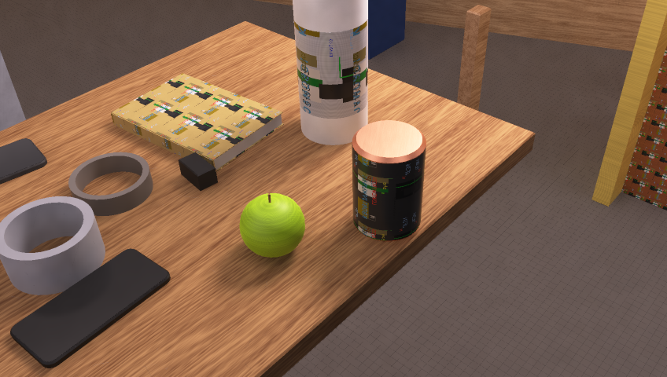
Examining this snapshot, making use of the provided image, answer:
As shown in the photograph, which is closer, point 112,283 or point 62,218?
point 112,283

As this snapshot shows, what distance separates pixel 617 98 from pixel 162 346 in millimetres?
2451

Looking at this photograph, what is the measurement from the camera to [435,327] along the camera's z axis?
1754mm

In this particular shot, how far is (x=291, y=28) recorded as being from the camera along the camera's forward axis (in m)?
3.218

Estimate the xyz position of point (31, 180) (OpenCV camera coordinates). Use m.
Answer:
(-0.367, -0.010, 0.805)

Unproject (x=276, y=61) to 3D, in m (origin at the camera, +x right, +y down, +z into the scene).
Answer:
(-0.088, -0.197, 1.029)

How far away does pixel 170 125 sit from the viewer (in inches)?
33.77

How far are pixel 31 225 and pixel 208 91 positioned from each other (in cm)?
32.0

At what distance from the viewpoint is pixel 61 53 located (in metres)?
3.072

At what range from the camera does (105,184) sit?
795mm

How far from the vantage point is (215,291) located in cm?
65.3

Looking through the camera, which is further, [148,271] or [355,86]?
[355,86]

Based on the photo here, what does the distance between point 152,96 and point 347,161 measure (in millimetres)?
301

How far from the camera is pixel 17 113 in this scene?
2274 millimetres

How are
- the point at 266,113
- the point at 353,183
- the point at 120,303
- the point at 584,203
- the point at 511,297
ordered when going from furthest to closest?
the point at 584,203, the point at 511,297, the point at 266,113, the point at 353,183, the point at 120,303

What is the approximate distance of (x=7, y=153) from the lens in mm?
837

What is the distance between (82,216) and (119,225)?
54 millimetres
